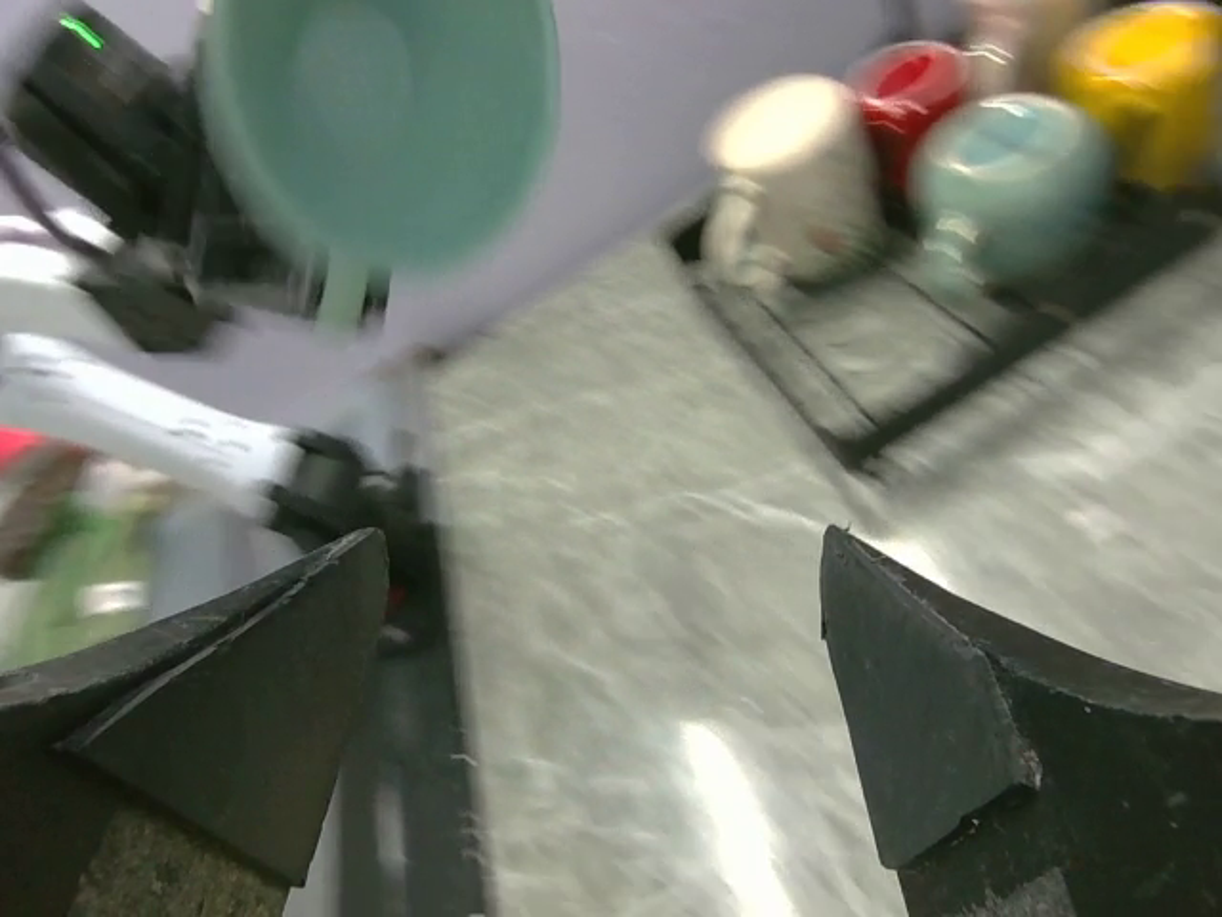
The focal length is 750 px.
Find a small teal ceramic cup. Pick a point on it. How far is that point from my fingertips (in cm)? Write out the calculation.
Where the fingertips would meet: at (598, 548), depth ≈ 14.9 cm
Small teal ceramic cup: at (1016, 172), depth ≈ 44.0 cm
Forward = object depth − fingertip depth = 44.0 − 14.9 = 29.1 cm
Right of the fingertips ≈ 23.7 cm
Down from the fingertips ≈ -18.6 cm
Total distance = √(forward² + right² + down²) = √(29.1² + 23.7² + (-18.6)²) = 41.9 cm
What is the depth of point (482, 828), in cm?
48.9
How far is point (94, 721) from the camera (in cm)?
6.8
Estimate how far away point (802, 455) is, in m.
0.534
